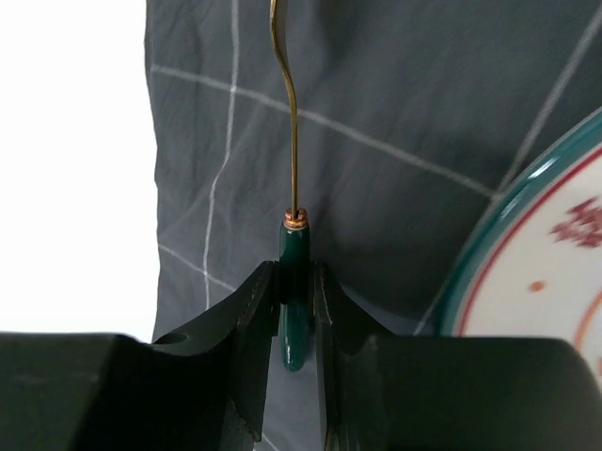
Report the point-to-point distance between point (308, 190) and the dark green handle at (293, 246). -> The distance separating point (308, 190) and the dark green handle at (293, 246) is roughly 2.2 centimeters.
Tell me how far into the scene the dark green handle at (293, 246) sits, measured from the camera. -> Measured from the camera, the dark green handle at (293, 246) is 12.7 centimeters away.
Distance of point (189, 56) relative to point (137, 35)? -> In the real scene, point (137, 35) and point (189, 56) are separated by 3.3 centimeters, point to point.
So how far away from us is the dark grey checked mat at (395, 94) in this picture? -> The range from the camera to the dark grey checked mat at (395, 94) is 10.7 centimeters.
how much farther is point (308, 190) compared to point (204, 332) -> The camera's distance to point (308, 190) is greater than its distance to point (204, 332) by 5.6 centimeters.
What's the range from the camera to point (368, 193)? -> Seen from the camera, point (368, 193) lies at a depth of 12.4 centimeters.
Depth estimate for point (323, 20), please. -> Point (323, 20) lies at roughly 10.7 centimeters from the camera.
